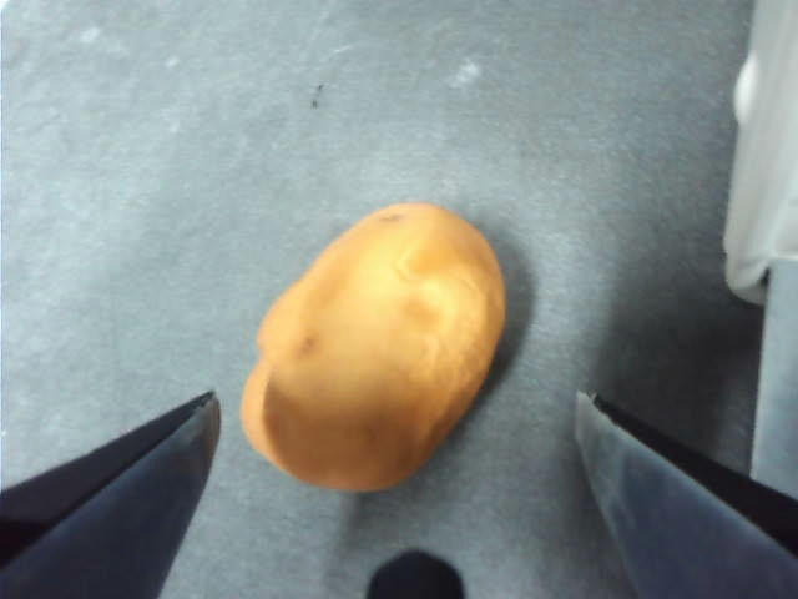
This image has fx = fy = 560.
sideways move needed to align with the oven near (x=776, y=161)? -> right by 7.8 cm
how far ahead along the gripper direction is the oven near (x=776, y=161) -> 0.6 cm
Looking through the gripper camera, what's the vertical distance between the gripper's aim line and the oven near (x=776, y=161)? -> up by 5.6 cm
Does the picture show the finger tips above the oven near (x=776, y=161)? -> no
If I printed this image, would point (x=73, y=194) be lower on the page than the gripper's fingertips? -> no
